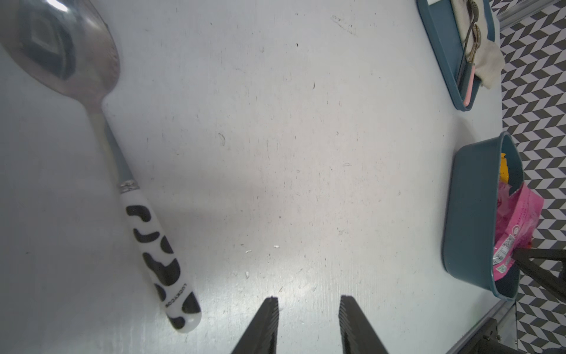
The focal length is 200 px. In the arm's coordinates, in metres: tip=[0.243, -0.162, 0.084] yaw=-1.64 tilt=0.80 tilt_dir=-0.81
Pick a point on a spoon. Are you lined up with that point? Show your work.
Spoon: at (56, 37)
Spot straight below the gripper: (242, 261)
Gap right in the picture: about -0.099 m
Gap up in the picture: about 0.115 m
Picture right, in the arm's axes = (cos(yaw), sin(yaw)) = (cos(-1.64), sin(-1.64)) = (-0.069, -0.998)
Picture up, in the arm's axes = (-sin(yaw), cos(yaw)) = (0.998, -0.069)
Move = gap right * picture right + gap up * picture up = -0.099 * (-0.069, -0.998) + 0.115 * (0.998, -0.069) = (0.122, 0.091) m
New position = tip + move = (0.243, -0.162) + (0.122, 0.091) = (0.365, -0.071) m
Length of the move = sqrt(0.122^2 + 0.091^2) = 0.152 m
Lined up (within 0.02 m)? 0.152 >= 0.02, so no
